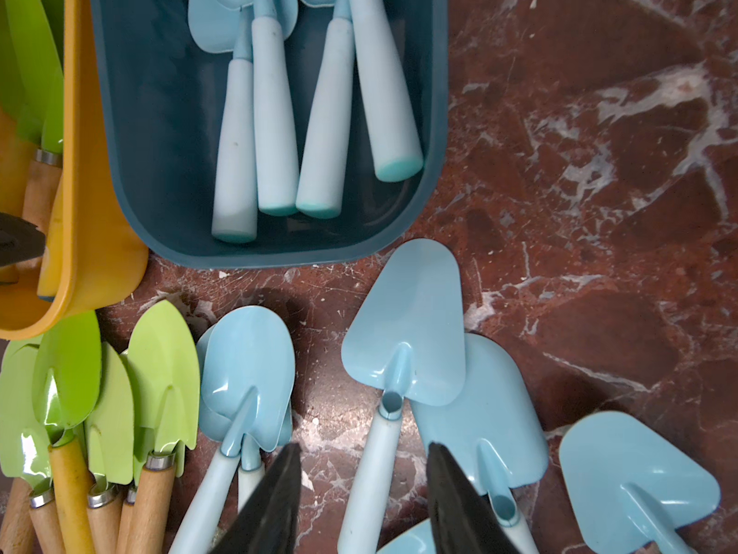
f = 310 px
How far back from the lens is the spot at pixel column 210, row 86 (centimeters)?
20.7 cm
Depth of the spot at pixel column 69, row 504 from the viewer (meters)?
0.231 m
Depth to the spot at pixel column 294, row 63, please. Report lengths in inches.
7.8 in
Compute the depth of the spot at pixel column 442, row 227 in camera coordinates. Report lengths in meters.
0.194 m
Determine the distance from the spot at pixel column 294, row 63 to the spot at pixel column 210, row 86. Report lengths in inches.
2.4 in
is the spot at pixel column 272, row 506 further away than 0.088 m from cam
no
